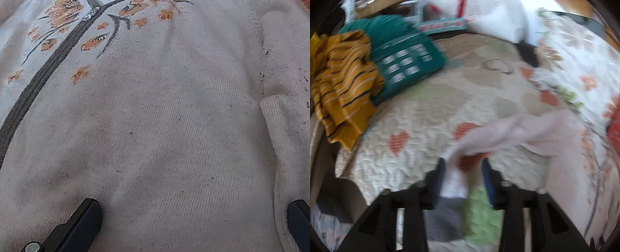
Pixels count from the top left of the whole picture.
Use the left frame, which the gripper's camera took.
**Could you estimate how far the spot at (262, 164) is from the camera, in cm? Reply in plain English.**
About 11.2 centimeters from the camera.

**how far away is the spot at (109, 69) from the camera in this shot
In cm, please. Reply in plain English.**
16.0 centimeters from the camera.

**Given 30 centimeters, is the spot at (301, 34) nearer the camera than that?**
yes

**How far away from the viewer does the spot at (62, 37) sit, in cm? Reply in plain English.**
20.8 centimeters or so.

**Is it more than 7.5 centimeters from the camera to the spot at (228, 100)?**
yes

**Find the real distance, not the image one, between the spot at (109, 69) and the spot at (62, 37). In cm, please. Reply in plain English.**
That's roughly 9.6 centimeters.

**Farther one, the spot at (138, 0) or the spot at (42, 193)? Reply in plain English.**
The spot at (138, 0).

